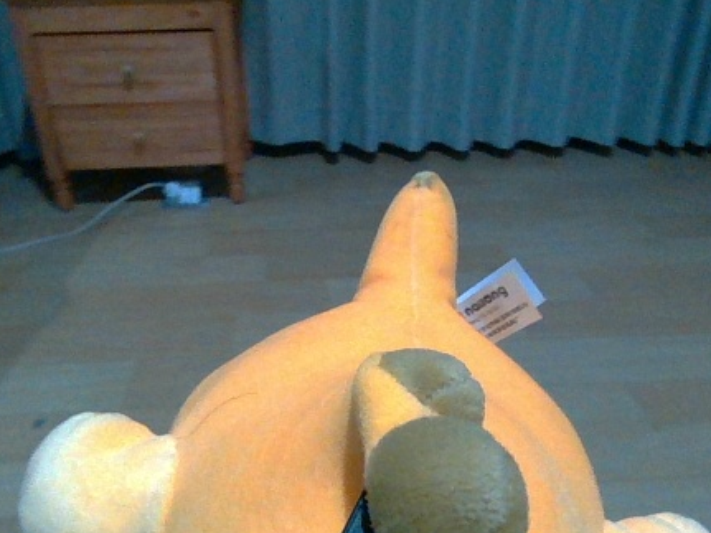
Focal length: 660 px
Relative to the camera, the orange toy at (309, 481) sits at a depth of 9.5 centimetres.
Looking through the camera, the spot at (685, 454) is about 83.5 centimetres away.
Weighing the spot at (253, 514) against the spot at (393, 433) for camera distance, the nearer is the spot at (393, 433).
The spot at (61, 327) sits 112.9 centimetres from the camera.
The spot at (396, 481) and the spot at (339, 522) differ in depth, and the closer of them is the spot at (396, 481).
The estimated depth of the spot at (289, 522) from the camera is 9.1 centimetres.
